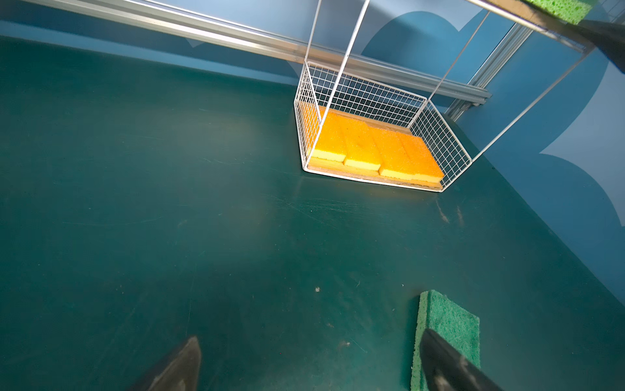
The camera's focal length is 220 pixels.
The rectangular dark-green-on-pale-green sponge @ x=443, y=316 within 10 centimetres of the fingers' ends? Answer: nope
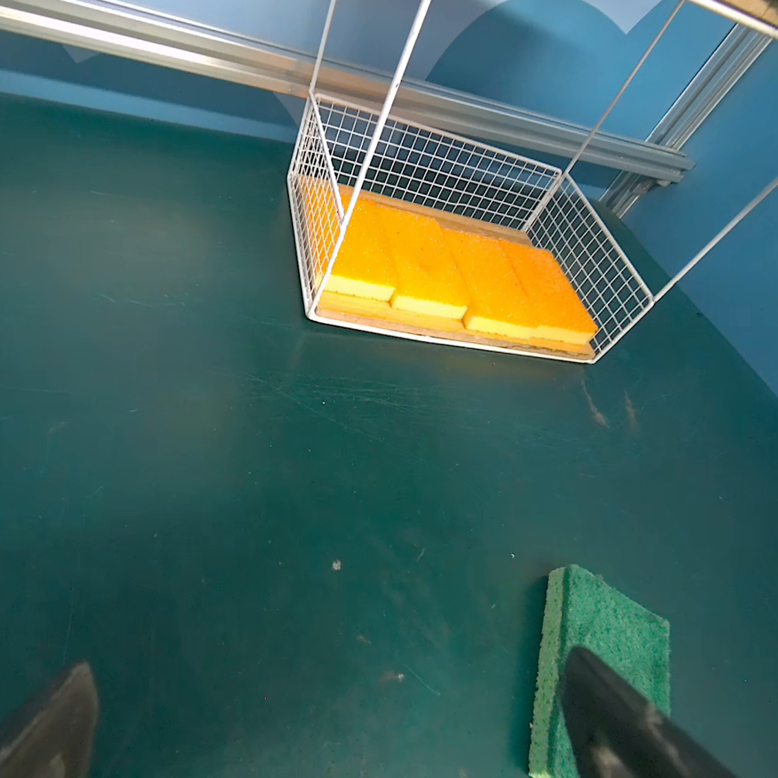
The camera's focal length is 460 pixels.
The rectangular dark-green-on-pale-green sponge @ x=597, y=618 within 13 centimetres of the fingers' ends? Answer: nope
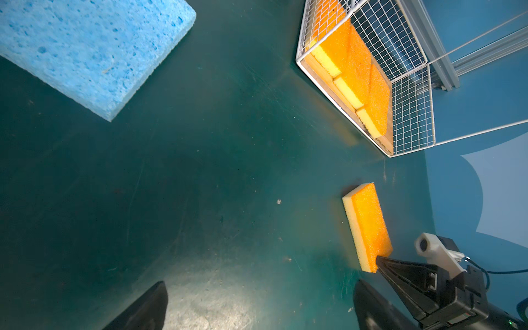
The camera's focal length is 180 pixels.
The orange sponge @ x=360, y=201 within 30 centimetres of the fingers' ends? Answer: yep
